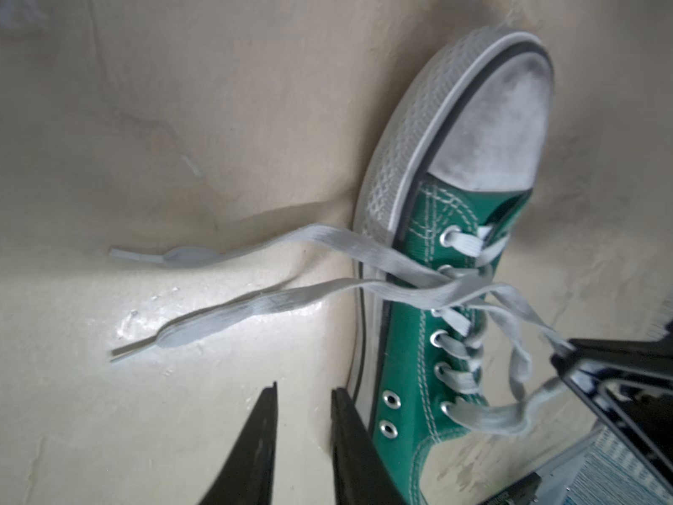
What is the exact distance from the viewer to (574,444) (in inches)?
20.77

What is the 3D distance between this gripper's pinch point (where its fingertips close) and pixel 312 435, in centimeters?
11.3

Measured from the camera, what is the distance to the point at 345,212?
140mm

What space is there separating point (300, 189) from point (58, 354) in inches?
4.43

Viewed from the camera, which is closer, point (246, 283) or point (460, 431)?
point (246, 283)

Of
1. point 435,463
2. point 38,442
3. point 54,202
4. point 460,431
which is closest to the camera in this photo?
point 54,202

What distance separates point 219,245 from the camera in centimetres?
11.4

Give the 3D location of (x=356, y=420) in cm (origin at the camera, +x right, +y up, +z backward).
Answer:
(0.5, -4.2, -7.8)

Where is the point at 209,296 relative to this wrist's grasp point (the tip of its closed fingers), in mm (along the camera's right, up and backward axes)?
(-45, 30, -25)

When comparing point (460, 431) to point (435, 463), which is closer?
point (460, 431)

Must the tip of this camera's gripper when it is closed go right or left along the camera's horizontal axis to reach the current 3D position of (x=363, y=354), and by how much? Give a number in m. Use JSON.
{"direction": "right", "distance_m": 0.026}

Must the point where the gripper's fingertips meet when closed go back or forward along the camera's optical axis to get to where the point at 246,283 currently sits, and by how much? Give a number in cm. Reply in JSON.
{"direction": "forward", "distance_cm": 3.1}

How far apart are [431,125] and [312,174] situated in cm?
5.0

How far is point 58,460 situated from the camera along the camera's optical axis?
111 millimetres

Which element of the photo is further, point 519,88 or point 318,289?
point 318,289

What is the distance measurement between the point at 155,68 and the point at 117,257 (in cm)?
6.3

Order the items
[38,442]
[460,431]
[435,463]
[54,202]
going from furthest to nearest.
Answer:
[435,463] > [460,431] > [38,442] > [54,202]

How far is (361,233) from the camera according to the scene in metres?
0.134

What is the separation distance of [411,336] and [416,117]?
89 mm

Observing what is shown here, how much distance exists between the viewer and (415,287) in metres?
0.125

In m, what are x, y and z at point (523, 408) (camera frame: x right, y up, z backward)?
(0.086, -0.068, -0.144)

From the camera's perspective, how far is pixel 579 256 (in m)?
0.285

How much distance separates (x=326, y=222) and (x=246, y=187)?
42 mm

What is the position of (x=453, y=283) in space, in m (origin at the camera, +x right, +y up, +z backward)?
(0.047, -0.012, -0.124)

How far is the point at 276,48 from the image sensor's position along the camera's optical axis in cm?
10.0

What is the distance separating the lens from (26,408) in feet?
0.322

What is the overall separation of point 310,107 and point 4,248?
0.379ft
